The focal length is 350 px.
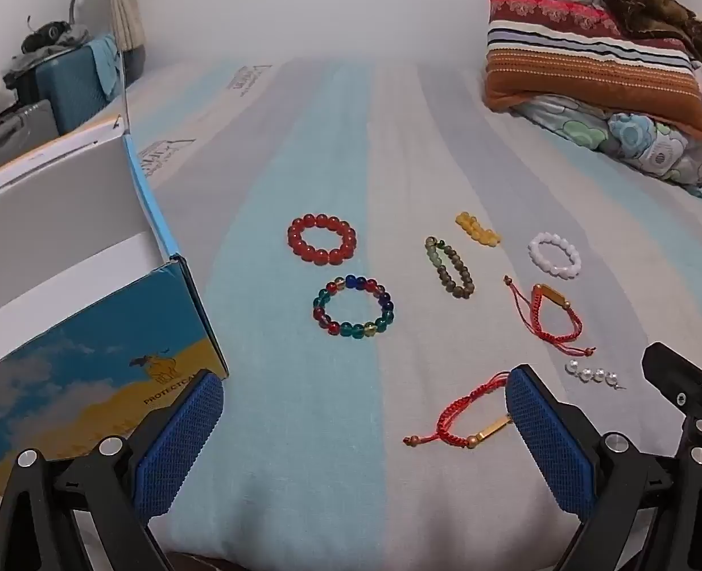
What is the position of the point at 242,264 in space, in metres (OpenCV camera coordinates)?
(-0.103, -0.020, 0.319)

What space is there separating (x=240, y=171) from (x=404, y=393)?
386mm

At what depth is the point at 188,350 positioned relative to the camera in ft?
0.645

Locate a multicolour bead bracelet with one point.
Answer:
[353, 306]

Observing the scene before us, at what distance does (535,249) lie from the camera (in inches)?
13.56

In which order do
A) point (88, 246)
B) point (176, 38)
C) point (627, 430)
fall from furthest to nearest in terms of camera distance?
point (176, 38)
point (88, 246)
point (627, 430)

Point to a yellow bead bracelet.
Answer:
(477, 228)

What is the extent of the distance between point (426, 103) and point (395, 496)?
845 millimetres

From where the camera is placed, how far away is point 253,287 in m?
0.299

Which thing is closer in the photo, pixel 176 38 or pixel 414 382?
pixel 414 382

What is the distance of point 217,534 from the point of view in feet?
0.526

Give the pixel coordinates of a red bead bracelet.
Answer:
(322, 238)

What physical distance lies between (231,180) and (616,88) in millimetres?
878

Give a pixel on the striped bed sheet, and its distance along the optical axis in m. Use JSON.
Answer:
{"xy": [309, 444], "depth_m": 0.206}

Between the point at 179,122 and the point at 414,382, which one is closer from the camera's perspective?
the point at 414,382

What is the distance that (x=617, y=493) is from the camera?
46mm

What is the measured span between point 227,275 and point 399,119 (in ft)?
1.770

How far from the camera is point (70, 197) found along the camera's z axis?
264 millimetres

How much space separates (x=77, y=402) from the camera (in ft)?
0.500

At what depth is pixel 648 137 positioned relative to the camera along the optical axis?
0.558 m

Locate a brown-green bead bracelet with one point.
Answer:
(449, 267)

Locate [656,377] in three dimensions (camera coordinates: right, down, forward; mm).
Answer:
(137, 43, 109)
